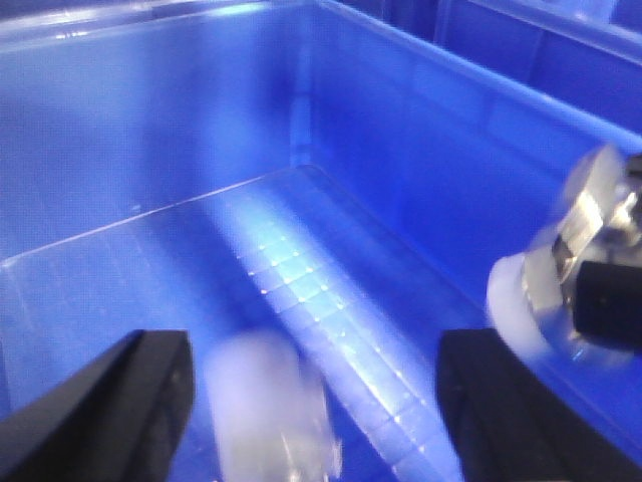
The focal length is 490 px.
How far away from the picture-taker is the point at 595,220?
0.552 ft

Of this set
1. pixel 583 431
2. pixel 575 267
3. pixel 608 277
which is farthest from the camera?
pixel 575 267

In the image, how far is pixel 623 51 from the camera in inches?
13.80

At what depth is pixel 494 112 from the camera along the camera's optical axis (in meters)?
0.30

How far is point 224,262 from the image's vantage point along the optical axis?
1.263 feet

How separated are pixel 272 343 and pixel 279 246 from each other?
91 mm

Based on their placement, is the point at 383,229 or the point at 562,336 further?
the point at 383,229

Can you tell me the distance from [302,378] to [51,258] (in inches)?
8.77

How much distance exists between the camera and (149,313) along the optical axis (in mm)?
348

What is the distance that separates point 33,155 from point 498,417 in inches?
14.79

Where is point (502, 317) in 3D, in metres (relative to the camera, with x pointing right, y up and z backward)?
(0.077, -0.039, -0.199)

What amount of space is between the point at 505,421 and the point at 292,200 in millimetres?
373

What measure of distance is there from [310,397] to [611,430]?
17.7 centimetres

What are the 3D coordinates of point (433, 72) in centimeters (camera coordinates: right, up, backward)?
(8.4, 9.8, -33.1)

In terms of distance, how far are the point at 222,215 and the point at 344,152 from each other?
0.12 m

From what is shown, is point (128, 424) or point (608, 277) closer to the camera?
point (128, 424)

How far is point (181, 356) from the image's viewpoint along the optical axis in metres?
0.10

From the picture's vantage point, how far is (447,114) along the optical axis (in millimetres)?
331

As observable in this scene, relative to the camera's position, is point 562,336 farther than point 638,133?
No

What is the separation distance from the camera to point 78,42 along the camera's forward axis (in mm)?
346

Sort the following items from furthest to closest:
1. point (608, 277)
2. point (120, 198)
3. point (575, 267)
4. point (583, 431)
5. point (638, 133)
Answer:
point (120, 198)
point (638, 133)
point (575, 267)
point (608, 277)
point (583, 431)

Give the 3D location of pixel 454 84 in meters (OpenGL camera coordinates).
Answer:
(0.094, 0.087, -0.320)

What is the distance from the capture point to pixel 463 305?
14.10 inches
